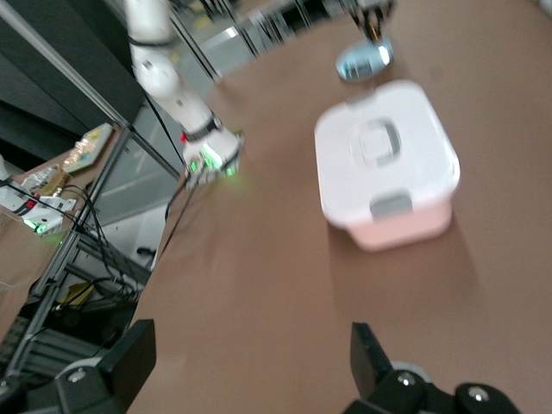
Using depth, how far is the spot at pixel <363, 135> from the spot at pixel <185, 373>?
=> about 636 mm
Using depth, how far is the spot at pixel <283, 165> from the spot at pixel <436, 334>?
=> about 623 mm
Using depth, how far is the spot at pixel <289, 366> from the spot at pixel <538, 232>?
=> about 498 mm
Looking at this photo, is the spot at pixel <289, 366> or the spot at pixel <185, 373> farther from where the picture was taken?
=> the spot at pixel <185, 373>
what depth is the spot at pixel <498, 81> at
=> about 801 mm
What's the distance from my viewpoint to the spot at pixel <538, 232>?
=> about 560 mm
How far is the spot at pixel <283, 165> from me, looking through this camera?
=> about 1006 mm
depth from camera for the spot at pixel <436, 334>
=> about 542 mm
